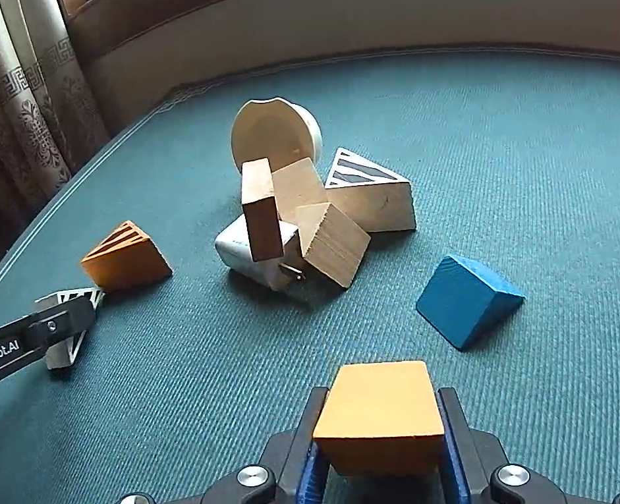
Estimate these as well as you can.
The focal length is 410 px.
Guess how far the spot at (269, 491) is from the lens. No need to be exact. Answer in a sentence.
The camera sees the spot at (269, 491) at a depth of 7 centimetres.

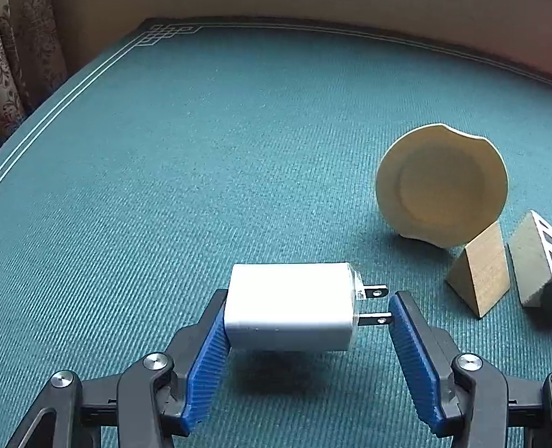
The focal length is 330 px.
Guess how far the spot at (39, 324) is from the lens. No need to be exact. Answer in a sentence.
The camera sees the spot at (39, 324) at a depth of 14 centimetres.

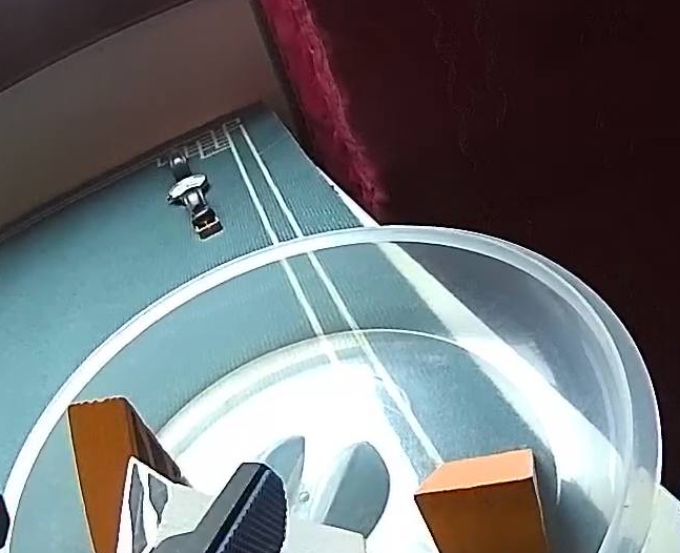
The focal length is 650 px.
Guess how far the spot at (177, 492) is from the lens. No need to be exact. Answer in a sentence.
The camera sees the spot at (177, 492) at a depth of 18 centimetres.

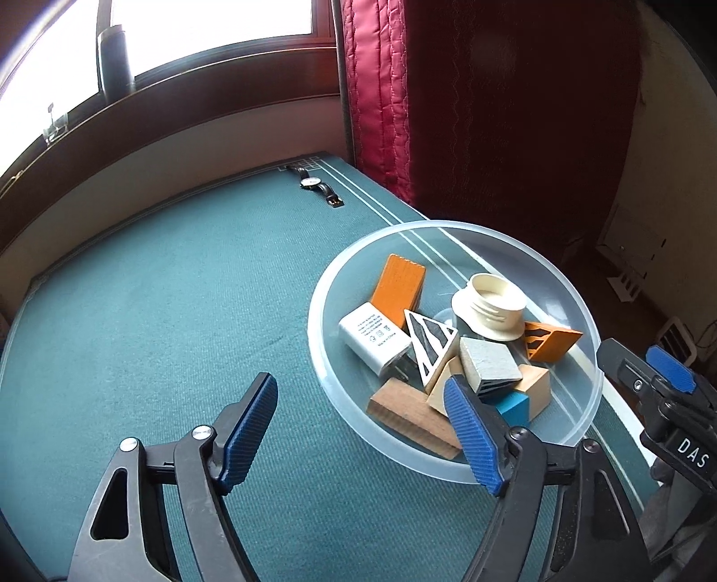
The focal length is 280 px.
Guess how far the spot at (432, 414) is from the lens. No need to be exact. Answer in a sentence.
The camera sees the spot at (432, 414) at a depth of 15 centimetres.

